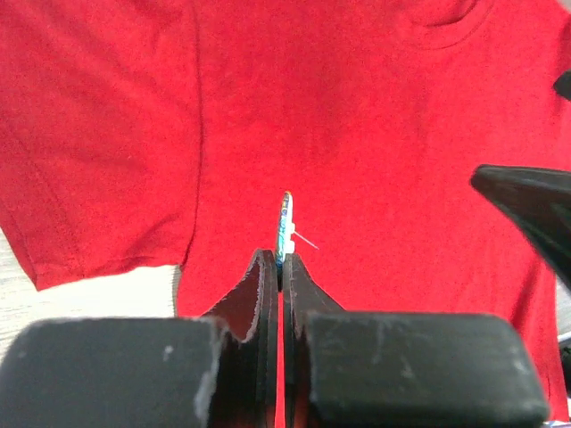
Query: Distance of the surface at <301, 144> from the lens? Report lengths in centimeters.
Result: about 28.6 centimeters
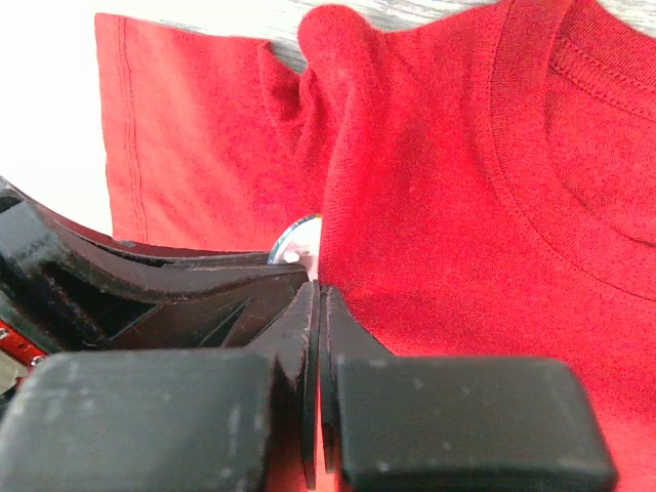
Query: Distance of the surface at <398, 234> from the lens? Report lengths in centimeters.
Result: about 16.7 centimeters
